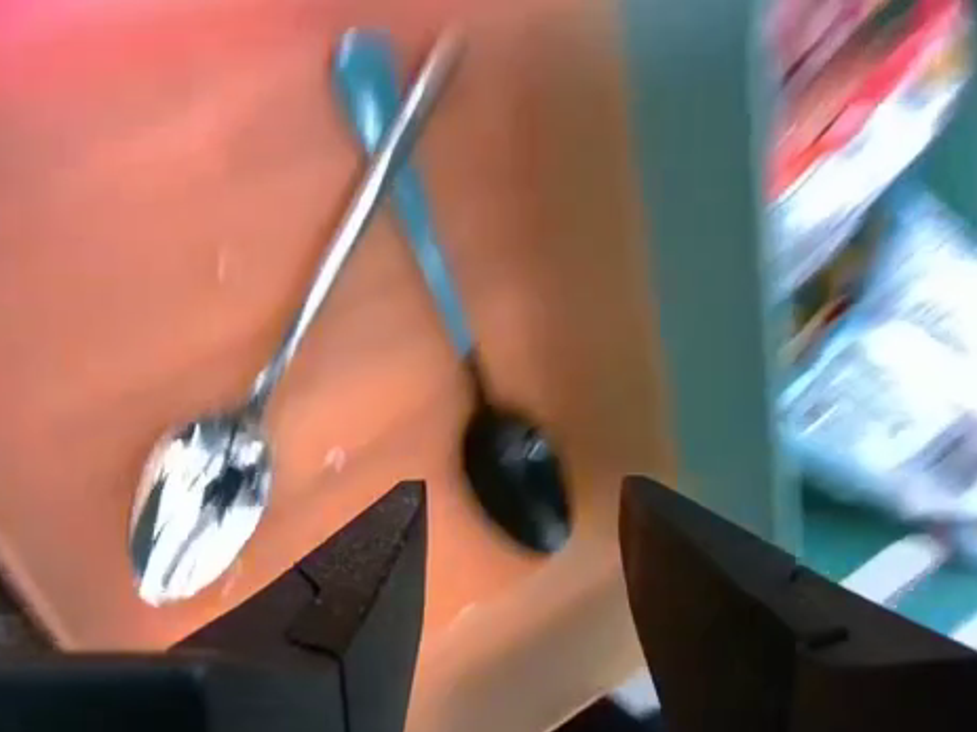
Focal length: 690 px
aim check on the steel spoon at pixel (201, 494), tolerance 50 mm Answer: No.
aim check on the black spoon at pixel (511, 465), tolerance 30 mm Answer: No.
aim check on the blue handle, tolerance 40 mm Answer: No.
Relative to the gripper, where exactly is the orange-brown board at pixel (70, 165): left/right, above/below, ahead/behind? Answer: 121 mm left, 49 mm up and 104 mm forward, gripper frame.
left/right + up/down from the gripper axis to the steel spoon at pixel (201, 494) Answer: The alignment correction needed for the steel spoon at pixel (201, 494) in the gripper's own frame is 95 mm left and 53 mm down.
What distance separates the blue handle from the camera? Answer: I'd estimate 219 mm.
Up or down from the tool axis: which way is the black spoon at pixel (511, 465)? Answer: For pointing at the black spoon at pixel (511, 465), the required vertical shift in the tool frame is down.
